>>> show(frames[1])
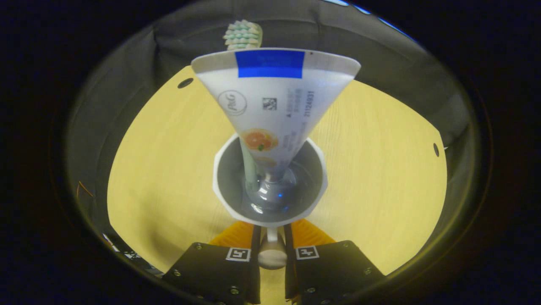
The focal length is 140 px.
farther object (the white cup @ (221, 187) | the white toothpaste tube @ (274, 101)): the white cup
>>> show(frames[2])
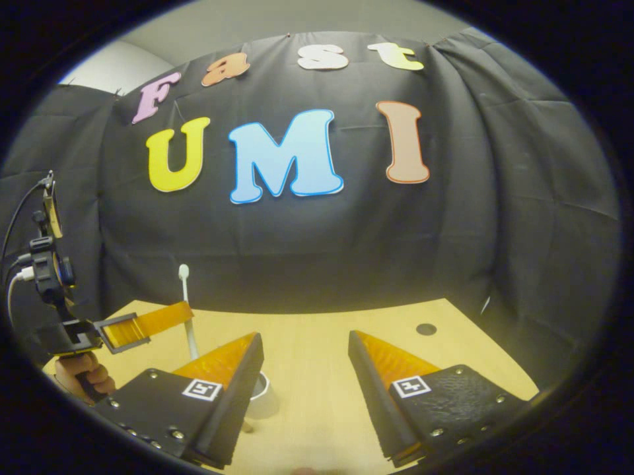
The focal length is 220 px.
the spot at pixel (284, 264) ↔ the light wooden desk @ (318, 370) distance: 364 millimeters
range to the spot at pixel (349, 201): 577 millimeters
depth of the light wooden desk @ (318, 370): 323 millimeters
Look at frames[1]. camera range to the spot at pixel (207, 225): 153 millimeters
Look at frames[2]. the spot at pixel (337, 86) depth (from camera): 529 millimeters
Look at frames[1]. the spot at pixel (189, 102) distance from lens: 231 millimeters
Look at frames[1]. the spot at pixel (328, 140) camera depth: 198 millimeters
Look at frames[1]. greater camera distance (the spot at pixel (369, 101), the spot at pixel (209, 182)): the spot at pixel (369, 101)
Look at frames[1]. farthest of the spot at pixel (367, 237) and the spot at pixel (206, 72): the spot at pixel (367, 237)
